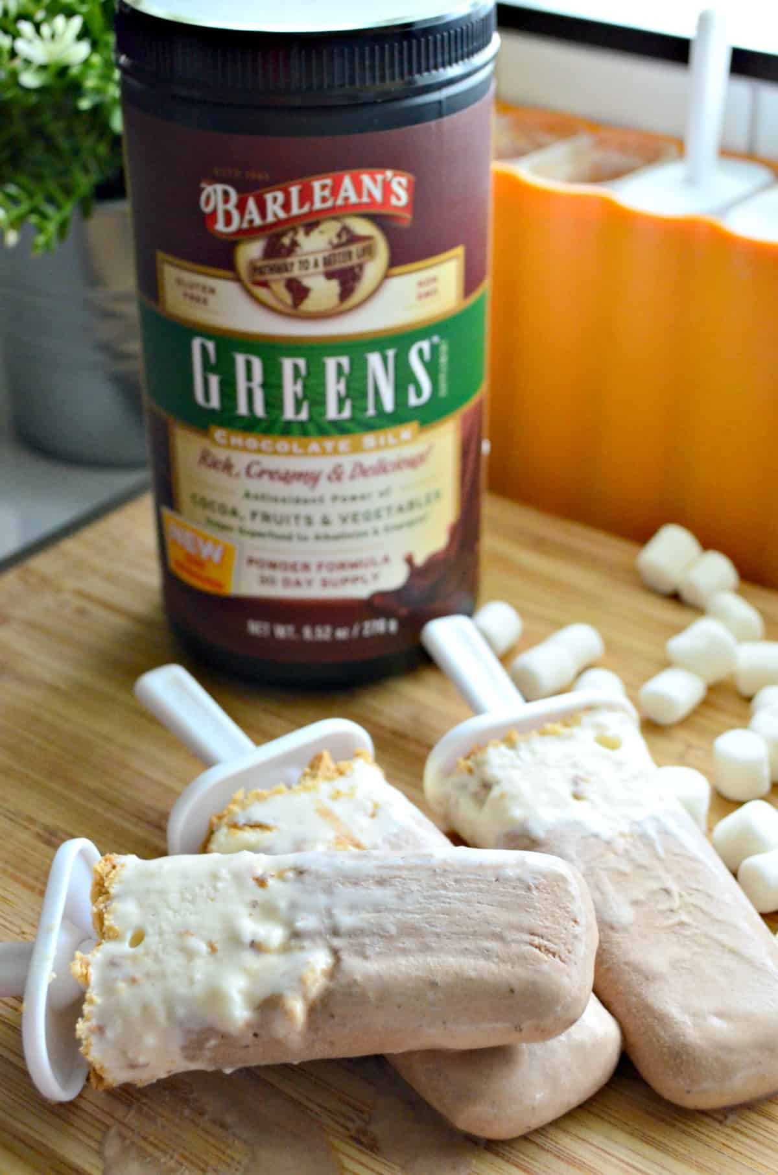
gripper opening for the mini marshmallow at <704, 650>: 0.014 m
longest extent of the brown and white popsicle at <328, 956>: 0.095 m
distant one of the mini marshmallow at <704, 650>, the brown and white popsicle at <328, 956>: the mini marshmallow
